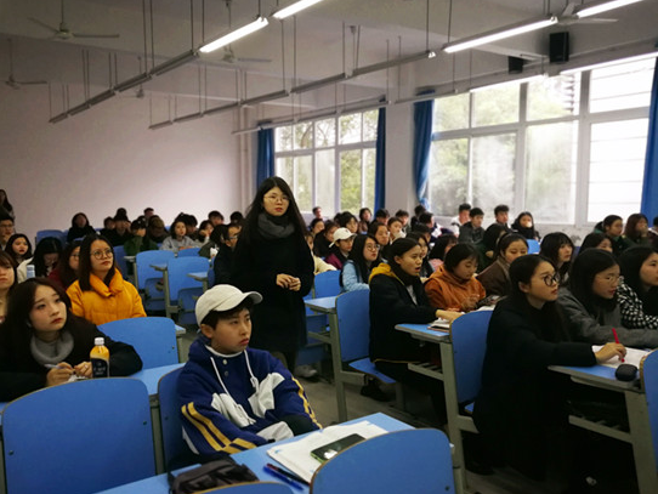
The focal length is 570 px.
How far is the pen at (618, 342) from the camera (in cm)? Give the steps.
Edges: (614, 327), (623, 362)
Actual span parallel to the image plane ≈ 15.9 cm
Span in pixels = √((623 - 614)² + (362 - 327)²) = 36 px
Distance from the camera = focal length · actual span / span in pixels = 570 · 15.9 / 36 = 251.8 cm
